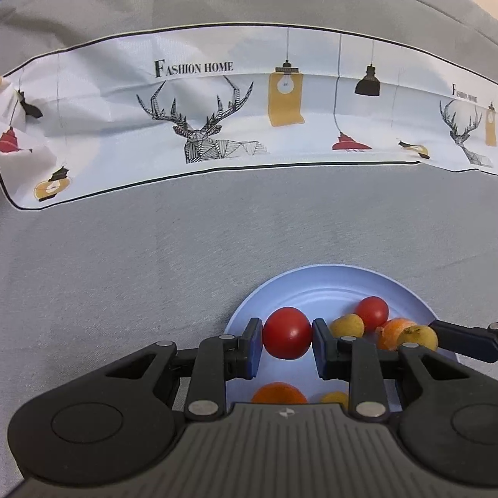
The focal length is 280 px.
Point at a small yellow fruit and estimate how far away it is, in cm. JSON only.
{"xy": [421, 334], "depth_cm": 15.6}
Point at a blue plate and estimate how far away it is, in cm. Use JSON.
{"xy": [325, 291], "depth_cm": 25.5}
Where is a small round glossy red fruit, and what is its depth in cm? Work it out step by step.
Position in the image: (287, 331)
Opposite edges: (287, 307), (287, 359)
Span in the image = 359 - 307 = 52 px
True span ≈ 2.7 cm
Distance = focal length · true span / span in the image = 280 · 2.7 / 52 = 14.5 cm
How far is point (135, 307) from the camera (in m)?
0.220
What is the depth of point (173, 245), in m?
0.271
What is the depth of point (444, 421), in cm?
5.0
